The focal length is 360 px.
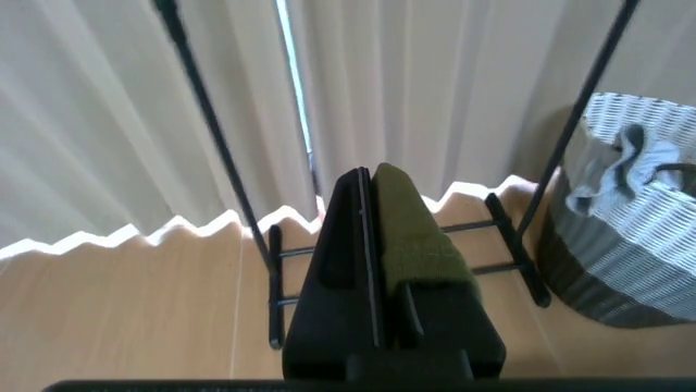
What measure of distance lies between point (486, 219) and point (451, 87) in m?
0.479

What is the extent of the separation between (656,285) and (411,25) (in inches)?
29.88

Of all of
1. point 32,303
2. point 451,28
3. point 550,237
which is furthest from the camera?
point 32,303

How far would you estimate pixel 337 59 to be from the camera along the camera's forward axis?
85.3 centimetres

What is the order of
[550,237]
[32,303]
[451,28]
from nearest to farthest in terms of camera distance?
[451,28]
[550,237]
[32,303]

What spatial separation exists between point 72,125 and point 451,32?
0.935 metres

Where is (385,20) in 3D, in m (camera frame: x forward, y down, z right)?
(0.767, -0.370, 0.090)

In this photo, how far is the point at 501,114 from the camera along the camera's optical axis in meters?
1.010

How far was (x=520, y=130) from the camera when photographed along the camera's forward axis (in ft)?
3.432

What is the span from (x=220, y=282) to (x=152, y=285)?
0.706 feet

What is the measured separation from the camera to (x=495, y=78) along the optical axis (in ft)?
3.054

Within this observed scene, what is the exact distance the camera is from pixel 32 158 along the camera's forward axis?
94.0cm

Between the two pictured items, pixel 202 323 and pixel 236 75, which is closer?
pixel 236 75

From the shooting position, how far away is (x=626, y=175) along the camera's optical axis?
598mm

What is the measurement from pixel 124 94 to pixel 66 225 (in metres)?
0.627

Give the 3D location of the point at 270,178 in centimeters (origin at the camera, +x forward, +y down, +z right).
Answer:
(112.1, -4.9, -22.8)

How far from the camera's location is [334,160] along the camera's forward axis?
3.503 feet

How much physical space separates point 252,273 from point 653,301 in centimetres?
100.9

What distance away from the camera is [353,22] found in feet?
2.572

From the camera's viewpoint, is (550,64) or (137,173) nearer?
(550,64)

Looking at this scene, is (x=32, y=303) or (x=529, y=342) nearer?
(x=529, y=342)

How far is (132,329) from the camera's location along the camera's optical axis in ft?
3.369

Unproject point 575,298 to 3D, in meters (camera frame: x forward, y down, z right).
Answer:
(0.911, 0.271, 0.596)
